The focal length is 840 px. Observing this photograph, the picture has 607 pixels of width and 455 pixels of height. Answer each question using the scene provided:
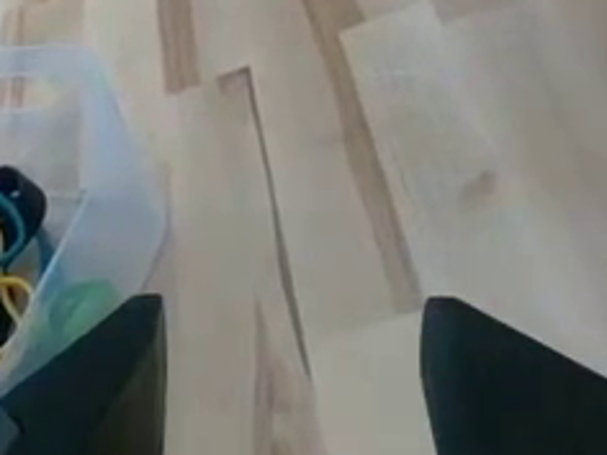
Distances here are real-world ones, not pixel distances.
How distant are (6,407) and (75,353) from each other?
0.014 m

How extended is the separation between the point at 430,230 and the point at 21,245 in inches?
5.90

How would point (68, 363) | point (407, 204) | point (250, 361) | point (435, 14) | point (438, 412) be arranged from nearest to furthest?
point (68, 363) < point (438, 412) < point (250, 361) < point (407, 204) < point (435, 14)

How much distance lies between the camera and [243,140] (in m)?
0.360

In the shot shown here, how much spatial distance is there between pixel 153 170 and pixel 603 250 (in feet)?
0.612

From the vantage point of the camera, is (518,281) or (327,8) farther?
(327,8)

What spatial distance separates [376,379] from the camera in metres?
0.275

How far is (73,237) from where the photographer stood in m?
0.353

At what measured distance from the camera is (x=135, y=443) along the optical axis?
0.085 metres

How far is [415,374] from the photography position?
0.272 metres

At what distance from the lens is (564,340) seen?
0.265m

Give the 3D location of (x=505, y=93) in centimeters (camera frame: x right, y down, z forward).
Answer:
(7.7, -5.2, 33.2)

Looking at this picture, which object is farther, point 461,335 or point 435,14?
point 435,14

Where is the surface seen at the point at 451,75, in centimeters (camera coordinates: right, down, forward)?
(5.9, -6.2, 34.6)

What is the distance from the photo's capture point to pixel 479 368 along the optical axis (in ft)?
0.294

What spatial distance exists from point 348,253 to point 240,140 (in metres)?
0.083

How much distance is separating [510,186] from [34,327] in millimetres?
174

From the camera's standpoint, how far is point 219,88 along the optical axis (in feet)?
1.266

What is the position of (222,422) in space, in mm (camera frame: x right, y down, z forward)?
(-28, 65, 281)

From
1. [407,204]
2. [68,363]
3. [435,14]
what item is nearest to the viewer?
[68,363]

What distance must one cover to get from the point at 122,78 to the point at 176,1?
58 millimetres

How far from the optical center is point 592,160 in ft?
0.990
